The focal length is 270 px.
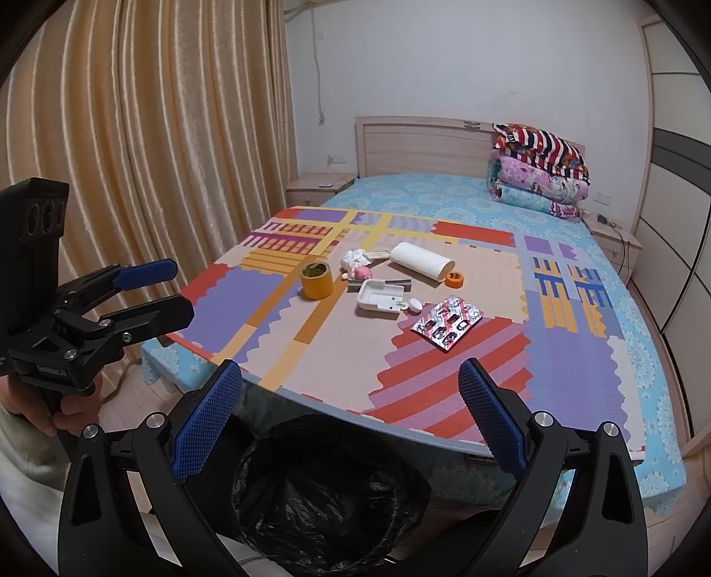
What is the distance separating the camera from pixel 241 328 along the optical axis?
0.38 meters

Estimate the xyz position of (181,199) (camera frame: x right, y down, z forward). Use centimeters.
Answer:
(-98.5, -51.6, 126.0)

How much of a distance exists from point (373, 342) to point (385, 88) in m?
2.08

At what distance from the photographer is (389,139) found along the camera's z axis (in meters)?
1.90

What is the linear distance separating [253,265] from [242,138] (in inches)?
61.57

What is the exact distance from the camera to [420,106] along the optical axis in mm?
1651

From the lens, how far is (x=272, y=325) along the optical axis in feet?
1.25

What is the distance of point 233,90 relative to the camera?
1.33m

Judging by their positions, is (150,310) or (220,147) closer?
(150,310)

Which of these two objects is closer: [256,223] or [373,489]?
[373,489]

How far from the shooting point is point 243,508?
0.27 meters

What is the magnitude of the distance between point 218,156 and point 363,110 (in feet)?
3.84

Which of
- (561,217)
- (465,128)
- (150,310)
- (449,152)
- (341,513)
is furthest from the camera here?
(449,152)

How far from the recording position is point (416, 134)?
1.80 m

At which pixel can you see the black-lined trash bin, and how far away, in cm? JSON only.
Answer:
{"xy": [329, 488], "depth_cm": 39.2}

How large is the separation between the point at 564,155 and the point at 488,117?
634mm

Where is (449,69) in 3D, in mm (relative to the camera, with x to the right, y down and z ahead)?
(673, -1570, 1379)

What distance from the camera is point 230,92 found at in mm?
1321
